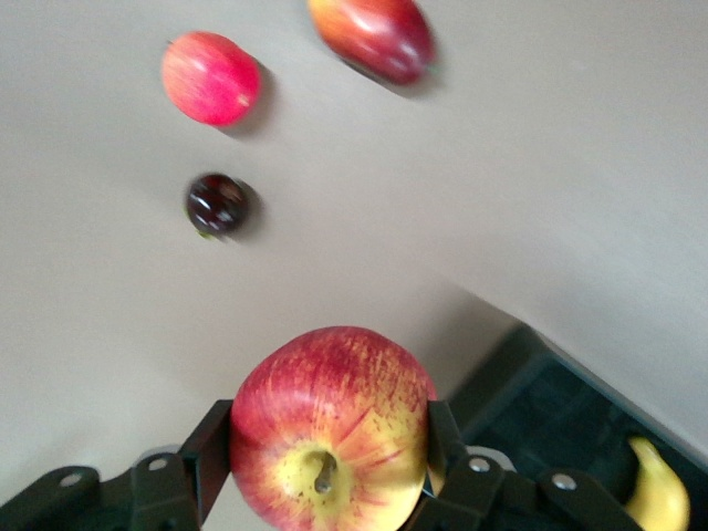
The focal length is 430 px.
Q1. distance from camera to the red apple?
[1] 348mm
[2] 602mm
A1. [1]

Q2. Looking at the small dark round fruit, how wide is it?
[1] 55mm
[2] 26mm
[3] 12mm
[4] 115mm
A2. [1]

